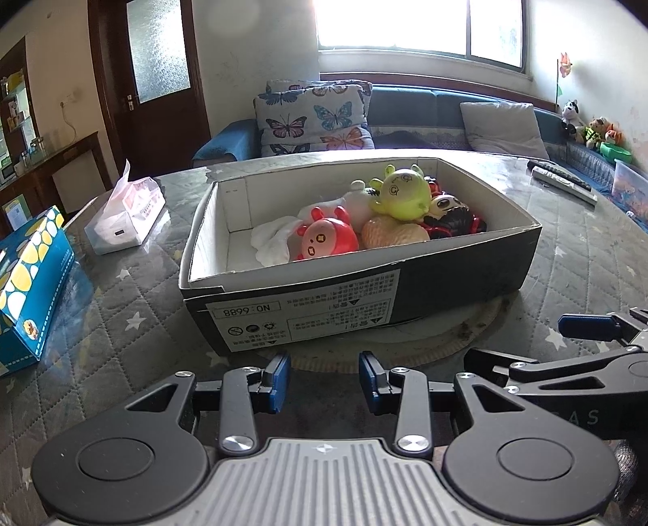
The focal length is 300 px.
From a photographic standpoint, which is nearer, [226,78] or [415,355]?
[415,355]

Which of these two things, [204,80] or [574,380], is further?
[204,80]

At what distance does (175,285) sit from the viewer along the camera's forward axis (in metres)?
0.281

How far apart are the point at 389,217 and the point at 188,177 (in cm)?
46.2

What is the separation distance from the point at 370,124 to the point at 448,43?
4.833ft

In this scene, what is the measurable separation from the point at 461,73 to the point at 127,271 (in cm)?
282.1

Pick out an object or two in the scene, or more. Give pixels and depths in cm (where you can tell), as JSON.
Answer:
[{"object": "blue tissue box", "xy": [28, 278]}, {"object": "pink-white tissue pack", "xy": [124, 215], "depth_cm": 31.8}, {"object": "black cardboard box", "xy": [466, 262], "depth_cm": 19.5}]

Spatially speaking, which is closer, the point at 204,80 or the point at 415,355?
the point at 415,355

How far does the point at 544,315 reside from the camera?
0.726ft

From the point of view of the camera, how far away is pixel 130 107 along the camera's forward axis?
1714 mm

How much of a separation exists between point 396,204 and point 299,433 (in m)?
0.201

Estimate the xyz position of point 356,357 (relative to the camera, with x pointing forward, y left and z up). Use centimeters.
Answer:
(21.0, -2.1, -5.2)

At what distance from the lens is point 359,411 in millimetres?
179

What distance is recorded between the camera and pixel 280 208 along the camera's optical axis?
0.339m

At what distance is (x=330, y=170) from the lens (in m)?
0.325

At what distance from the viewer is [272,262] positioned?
269 millimetres

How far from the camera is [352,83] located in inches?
56.40

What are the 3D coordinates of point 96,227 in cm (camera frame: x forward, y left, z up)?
(31.4, 31.0, 7.7)
